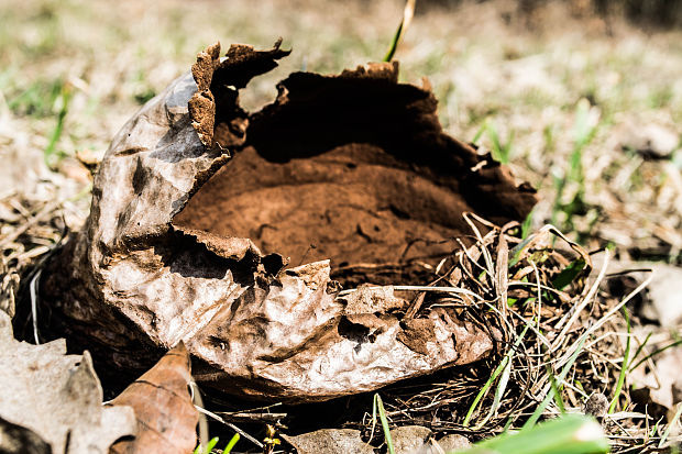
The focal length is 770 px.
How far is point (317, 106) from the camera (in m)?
0.242
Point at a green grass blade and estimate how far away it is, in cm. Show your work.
Position in the image: (623, 365)
Opposite edges: (611, 413), (627, 310)
Size in pixels = √((627 − 611)² + (413 − 310)²) = 104 px
Actual size ≈ 2.8 cm
Depth = focal length × actual size / size in pixels = 770 × 2.8 / 104 = 20.7 cm
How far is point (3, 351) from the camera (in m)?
0.173
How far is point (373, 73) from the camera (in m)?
0.223
